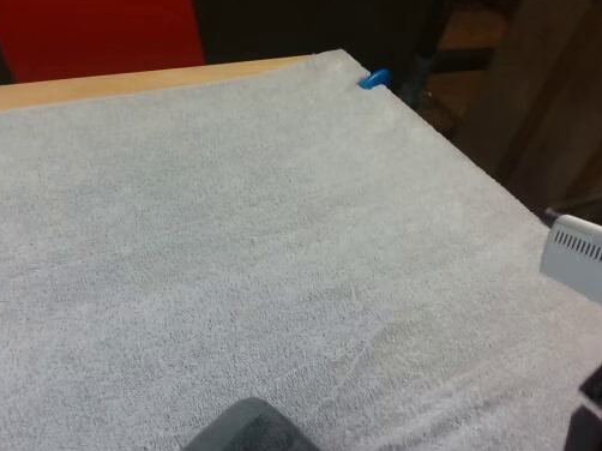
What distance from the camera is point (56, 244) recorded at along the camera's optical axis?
0.49 m

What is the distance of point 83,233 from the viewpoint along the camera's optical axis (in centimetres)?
50.8

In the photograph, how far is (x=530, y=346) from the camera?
0.55 m

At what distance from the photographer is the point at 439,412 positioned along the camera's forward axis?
48.1 centimetres

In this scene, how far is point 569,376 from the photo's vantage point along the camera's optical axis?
54.0cm

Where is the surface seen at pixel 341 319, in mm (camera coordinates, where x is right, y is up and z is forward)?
(29, -67, 517)

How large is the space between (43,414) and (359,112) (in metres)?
0.43

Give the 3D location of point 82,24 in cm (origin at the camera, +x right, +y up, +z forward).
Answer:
(-30.8, 28.2, 104.4)

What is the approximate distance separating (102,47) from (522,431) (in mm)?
845

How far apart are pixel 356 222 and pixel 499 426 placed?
19.8 centimetres

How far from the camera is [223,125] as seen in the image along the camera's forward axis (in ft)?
2.12

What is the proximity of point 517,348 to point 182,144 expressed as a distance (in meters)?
0.31

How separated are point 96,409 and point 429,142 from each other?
432mm

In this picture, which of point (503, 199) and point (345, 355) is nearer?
point (345, 355)

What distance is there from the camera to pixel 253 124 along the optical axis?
0.66 metres

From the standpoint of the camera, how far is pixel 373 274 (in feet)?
1.84

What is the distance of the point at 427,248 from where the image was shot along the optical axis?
1.971 feet

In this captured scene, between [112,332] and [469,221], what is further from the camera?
[469,221]

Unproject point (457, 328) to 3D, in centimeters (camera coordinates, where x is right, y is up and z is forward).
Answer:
(11.7, -7.6, 54.3)

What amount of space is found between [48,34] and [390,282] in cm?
70.0
